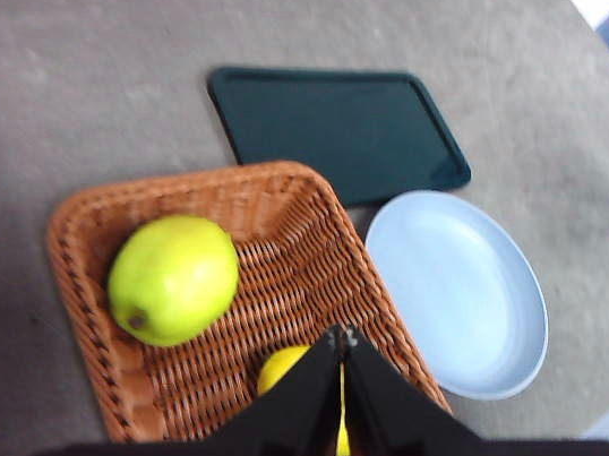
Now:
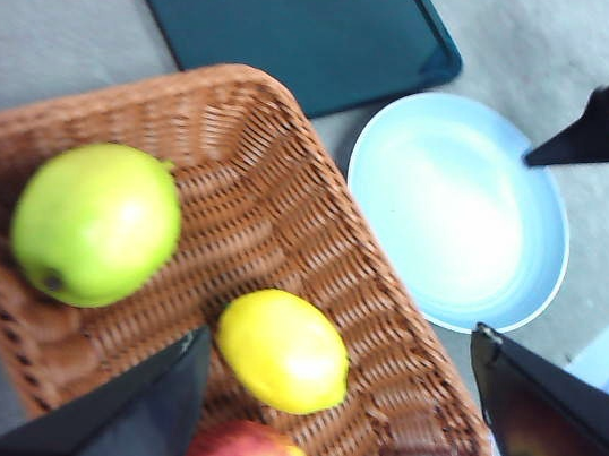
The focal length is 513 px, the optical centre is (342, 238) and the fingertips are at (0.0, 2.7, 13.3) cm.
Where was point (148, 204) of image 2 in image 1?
[218, 264]
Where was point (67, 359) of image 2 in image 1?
[137, 388]
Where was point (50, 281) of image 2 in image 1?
[135, 321]
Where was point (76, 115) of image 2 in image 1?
[165, 193]
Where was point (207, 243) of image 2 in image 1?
[251, 305]
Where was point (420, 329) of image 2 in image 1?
[432, 392]
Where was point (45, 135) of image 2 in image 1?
[139, 206]
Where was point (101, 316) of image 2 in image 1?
[161, 358]
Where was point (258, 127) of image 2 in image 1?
[302, 212]
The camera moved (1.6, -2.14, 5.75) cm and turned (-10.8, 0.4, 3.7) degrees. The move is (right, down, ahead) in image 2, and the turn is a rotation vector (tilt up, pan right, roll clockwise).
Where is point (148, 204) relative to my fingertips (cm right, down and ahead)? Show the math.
In image 1: (218, 264)
Lens distortion: small
Without the rotation = (218, 264) rotated by (10.8, -0.4, -3.7) degrees = (212, 175)
Shift in x = 212 - 148 = 64 px
Pixels from centre = 212 - 342 = -130 px
Depth = (focal length * move right - pixels from centre * move ahead) / shift = (513 * 1.6 - (-130) * 5.75) / 64 = (820.8 - (-747.5)) / 64 = 1568.3 / 64 = 24.5 cm
Right of the camera = (x - centre x) * depth / focal length = (148 - 342) * 24.5 / 513 = -9.3 cm
Down from the camera = (y - centre y) * depth / focal length = (204 - 238) * 24.5 / 513 = -1.6 cm
Offset = (right, down, depth) - fingertips = (-9.3, -1.6, 24.5) - (0.0, 2.7, 13.3) = (-9.3, -4.3, 11.2) cm
Between the fingers? no
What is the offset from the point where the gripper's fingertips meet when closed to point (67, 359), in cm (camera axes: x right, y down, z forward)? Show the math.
In image 1: (137, 388)
Lens distortion: small
Without the rotation = (137, 388) rotated by (10.8, -0.4, -3.7) degrees = (147, 300)
Shift in x = 147 - 67 = 80 px
Pixels from centre = 147 - 342 = -195 px
Depth = (focal length * move right - pixels from centre * move ahead) / shift = (513 * 1.6 - (-195) * 5.75) / 80 = (820.8 - (-1121.25)) / 80 = 1942.05 / 80 = 24.3 cm
Right of the camera = (x - centre x) * depth / focal length = (67 - 342) * 24.3 / 513 = -13.0 cm
Down from the camera = (y - centre y) * depth / focal length = (359 - 238) * 24.3 / 513 = 5.7 cm
Offset = (right, down, depth) - fingertips = (-13.0, 5.7, 24.3) - (0.0, 2.7, 13.3) = (-13.0, 3.0, 11.0) cm
Between the fingers? no
